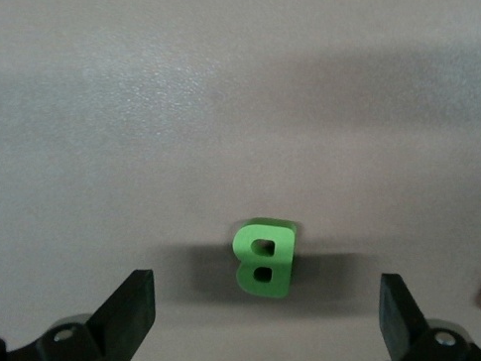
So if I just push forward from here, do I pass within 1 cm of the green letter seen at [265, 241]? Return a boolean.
false
